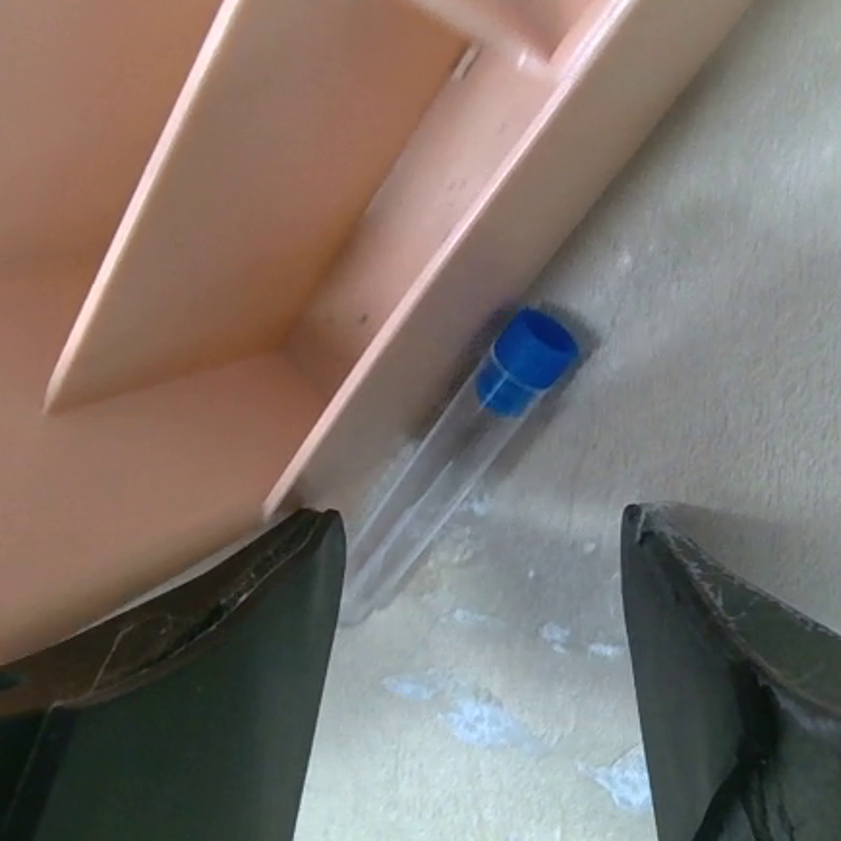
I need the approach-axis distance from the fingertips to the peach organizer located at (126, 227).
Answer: 14 mm
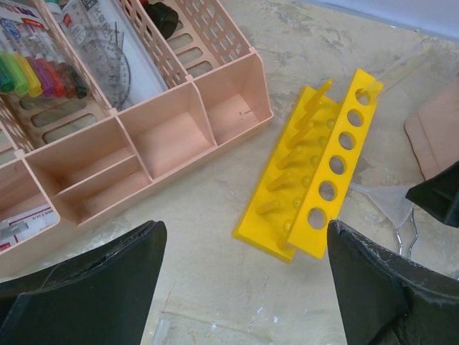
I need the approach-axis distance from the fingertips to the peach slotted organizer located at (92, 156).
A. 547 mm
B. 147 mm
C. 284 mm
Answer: B. 147 mm
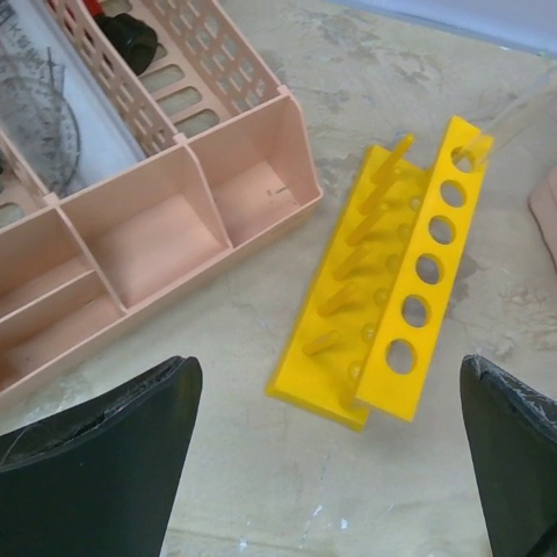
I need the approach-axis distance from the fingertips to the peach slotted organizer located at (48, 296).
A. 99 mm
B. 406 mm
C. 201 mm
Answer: A. 99 mm
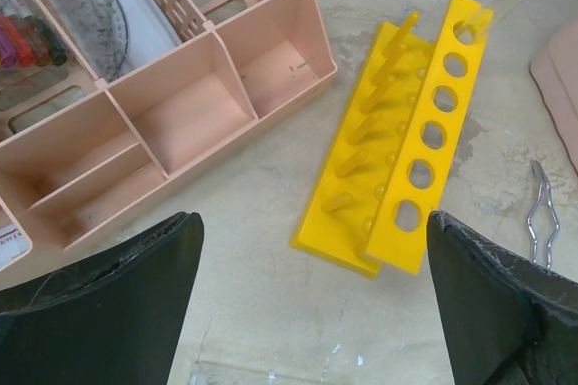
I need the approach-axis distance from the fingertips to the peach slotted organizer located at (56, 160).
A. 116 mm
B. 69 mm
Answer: A. 116 mm
